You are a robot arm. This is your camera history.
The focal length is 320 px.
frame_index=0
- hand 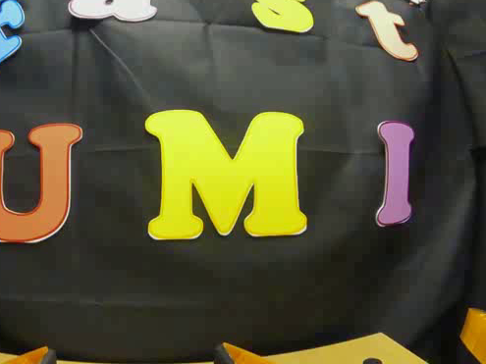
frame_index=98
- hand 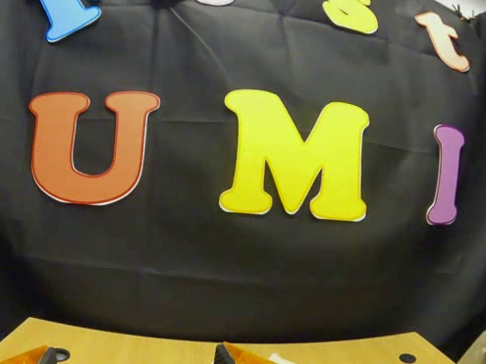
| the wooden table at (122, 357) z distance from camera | 49.6 centimetres |
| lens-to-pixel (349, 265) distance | 68.0 centimetres |
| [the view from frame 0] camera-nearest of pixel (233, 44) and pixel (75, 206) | pixel (75, 206) |
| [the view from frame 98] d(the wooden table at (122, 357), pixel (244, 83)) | 70.2 centimetres |
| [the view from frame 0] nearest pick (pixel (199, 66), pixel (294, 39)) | pixel (199, 66) |
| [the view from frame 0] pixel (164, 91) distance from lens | 63.5 centimetres |
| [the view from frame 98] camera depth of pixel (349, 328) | 69.3 centimetres |
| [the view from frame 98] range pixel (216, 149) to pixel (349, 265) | 41.7 centimetres |
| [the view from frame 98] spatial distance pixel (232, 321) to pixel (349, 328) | 31.8 centimetres |
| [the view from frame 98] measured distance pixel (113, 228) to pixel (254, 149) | 34.9 centimetres |
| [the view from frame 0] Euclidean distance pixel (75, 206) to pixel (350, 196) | 62.7 centimetres |
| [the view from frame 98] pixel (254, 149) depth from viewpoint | 65.0 centimetres |
